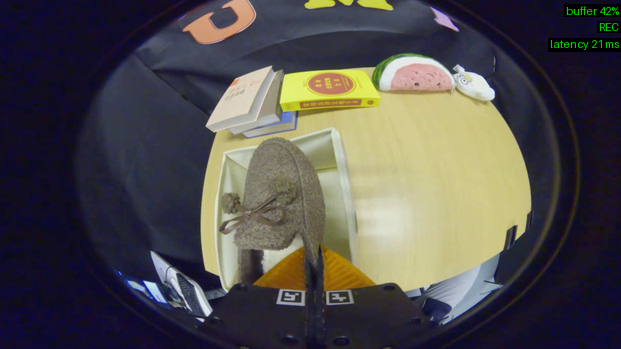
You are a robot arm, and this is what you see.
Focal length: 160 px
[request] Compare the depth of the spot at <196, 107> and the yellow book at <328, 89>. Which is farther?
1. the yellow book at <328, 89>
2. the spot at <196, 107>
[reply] 2
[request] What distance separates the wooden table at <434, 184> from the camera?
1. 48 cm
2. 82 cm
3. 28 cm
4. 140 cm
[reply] 3
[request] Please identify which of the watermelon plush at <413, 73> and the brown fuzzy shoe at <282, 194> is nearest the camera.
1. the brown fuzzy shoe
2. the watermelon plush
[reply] 1
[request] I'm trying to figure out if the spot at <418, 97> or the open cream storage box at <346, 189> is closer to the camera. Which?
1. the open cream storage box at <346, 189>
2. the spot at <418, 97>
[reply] 1
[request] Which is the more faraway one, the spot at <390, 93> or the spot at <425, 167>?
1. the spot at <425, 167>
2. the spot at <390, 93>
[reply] 2
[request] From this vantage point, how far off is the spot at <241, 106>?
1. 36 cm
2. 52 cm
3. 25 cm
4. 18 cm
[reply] 1
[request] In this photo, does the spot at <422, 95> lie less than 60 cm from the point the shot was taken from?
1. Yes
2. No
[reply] 1
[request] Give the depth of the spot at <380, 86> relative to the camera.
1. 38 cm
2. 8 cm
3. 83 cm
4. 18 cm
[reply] 1
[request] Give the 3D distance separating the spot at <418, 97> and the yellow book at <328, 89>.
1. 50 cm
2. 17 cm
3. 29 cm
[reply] 3
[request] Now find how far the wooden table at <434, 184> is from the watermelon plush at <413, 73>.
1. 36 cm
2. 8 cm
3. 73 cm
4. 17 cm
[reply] 1
